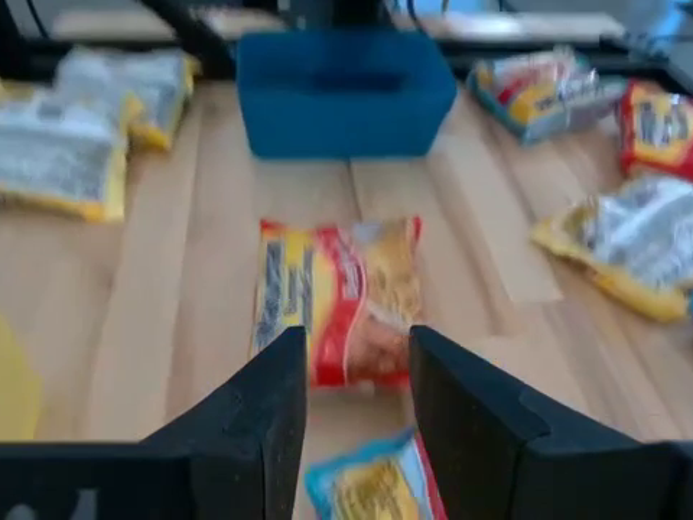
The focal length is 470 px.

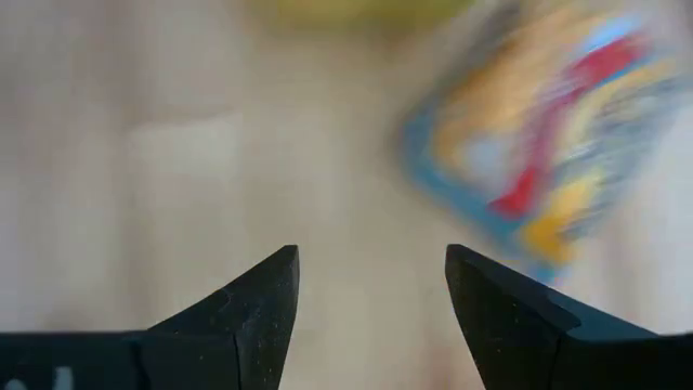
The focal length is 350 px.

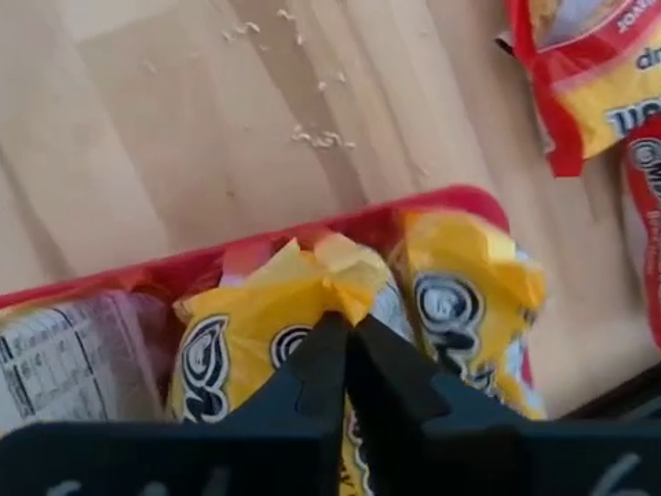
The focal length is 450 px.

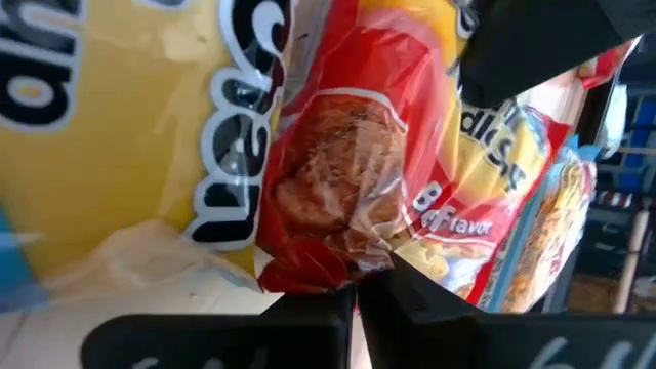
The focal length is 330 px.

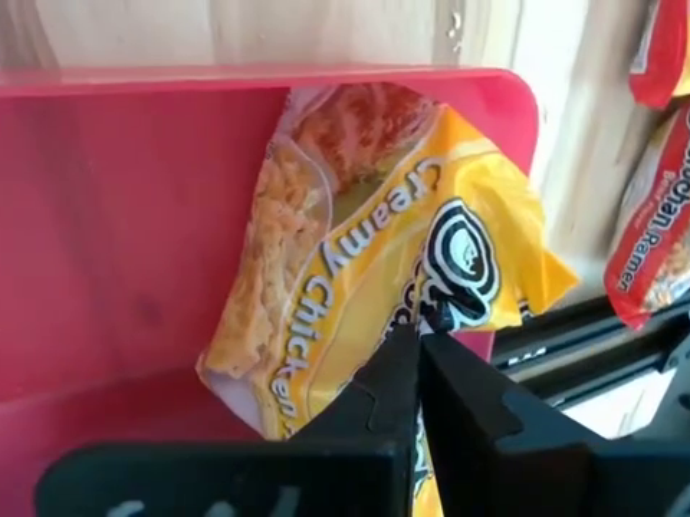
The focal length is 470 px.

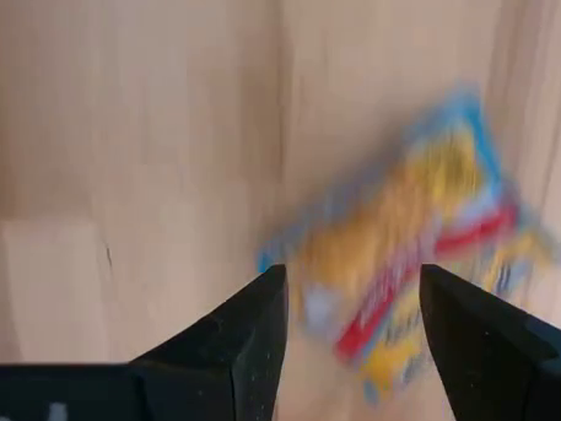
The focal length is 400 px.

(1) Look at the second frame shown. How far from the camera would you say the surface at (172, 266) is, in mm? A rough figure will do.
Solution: ~151 mm
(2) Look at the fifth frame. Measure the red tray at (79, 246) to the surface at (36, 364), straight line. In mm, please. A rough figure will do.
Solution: ~47 mm
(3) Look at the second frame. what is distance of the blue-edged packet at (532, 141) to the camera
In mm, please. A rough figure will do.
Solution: ~203 mm
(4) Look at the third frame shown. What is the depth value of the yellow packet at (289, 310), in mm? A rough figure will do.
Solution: ~106 mm
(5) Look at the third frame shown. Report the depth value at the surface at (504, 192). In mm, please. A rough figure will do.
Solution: ~229 mm
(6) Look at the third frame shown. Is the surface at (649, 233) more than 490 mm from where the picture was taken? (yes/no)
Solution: No
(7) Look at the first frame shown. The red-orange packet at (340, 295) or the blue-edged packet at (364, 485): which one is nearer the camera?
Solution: The blue-edged packet
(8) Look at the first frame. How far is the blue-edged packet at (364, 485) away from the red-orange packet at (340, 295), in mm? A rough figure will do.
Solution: ~100 mm
